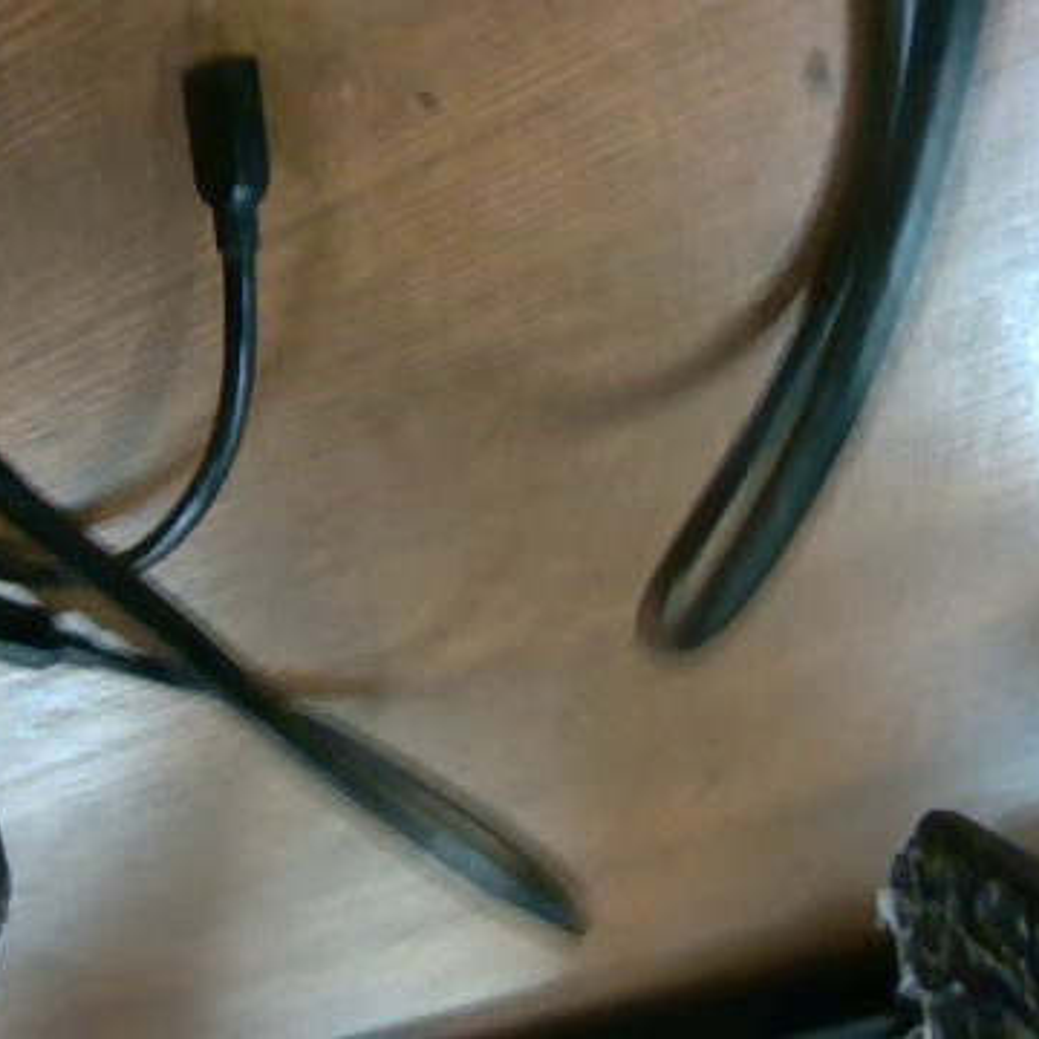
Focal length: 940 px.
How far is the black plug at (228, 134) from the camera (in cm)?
14.6
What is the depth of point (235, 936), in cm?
27.2
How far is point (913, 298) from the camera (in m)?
0.167
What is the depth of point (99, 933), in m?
0.274
